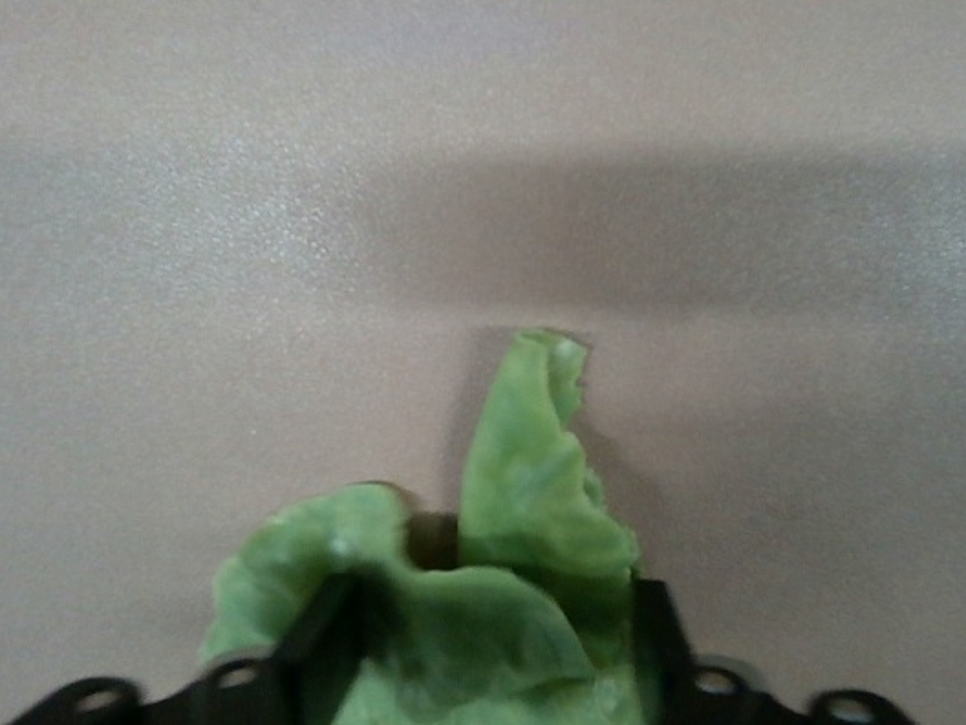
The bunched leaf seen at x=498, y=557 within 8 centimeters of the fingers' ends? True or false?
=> True.
